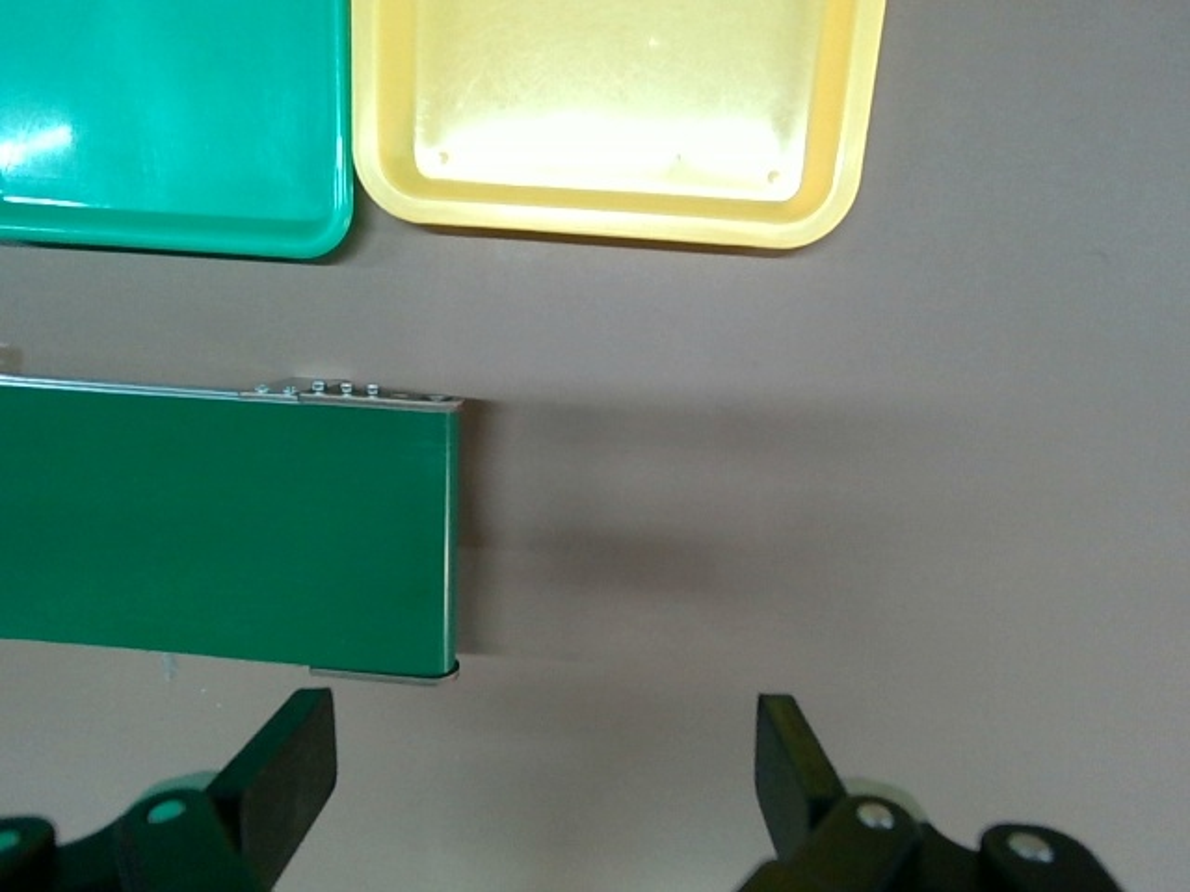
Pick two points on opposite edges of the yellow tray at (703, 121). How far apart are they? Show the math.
True span ≈ 26.3 cm
Edges: (356, 124), (867, 124)
Span in the image = 867 - 356 = 511 px
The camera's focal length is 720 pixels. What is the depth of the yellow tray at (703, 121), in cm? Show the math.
Distance = focal length × true span / span in the image = 720 × 26.3 / 511 = 37.1 cm
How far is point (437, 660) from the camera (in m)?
0.398
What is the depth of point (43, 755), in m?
0.510
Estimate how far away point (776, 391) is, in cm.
41.9
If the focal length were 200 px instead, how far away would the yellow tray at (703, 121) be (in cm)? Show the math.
Distance = focal length × true span / span in the image = 200 × 26.3 / 511 = 10.3 cm
